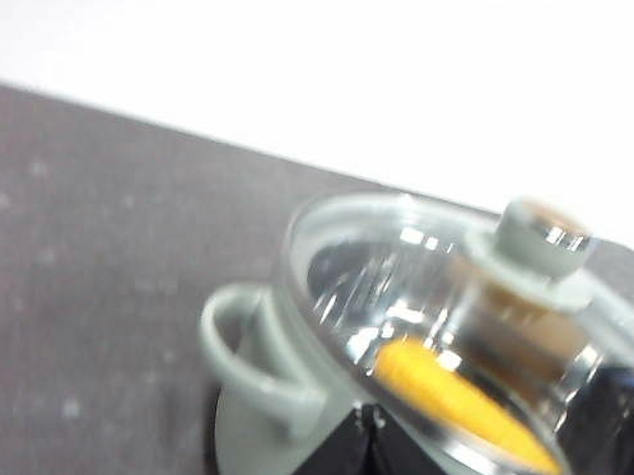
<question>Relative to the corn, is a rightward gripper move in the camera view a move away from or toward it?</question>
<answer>toward</answer>
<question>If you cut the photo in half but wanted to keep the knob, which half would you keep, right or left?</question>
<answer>right</answer>
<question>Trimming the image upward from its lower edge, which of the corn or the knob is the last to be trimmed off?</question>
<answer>the knob</answer>
